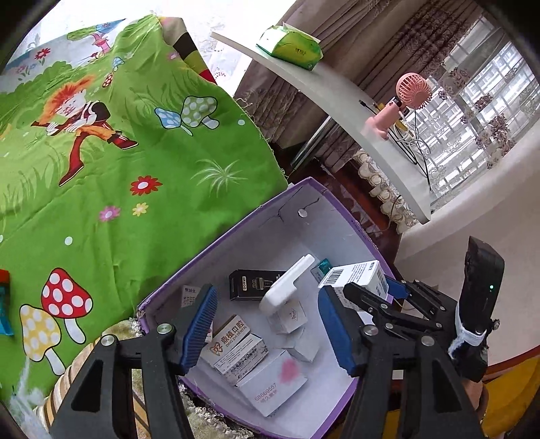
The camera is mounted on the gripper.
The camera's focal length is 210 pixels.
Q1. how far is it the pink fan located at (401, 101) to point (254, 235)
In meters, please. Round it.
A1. 0.43

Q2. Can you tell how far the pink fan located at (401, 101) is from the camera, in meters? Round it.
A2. 0.32

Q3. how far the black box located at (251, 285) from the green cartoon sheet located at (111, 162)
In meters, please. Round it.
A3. 0.24

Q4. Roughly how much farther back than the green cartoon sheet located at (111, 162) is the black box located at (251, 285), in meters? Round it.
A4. 0.09

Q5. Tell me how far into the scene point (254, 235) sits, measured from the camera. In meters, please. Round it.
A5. 0.36

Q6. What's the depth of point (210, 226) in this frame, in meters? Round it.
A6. 0.21

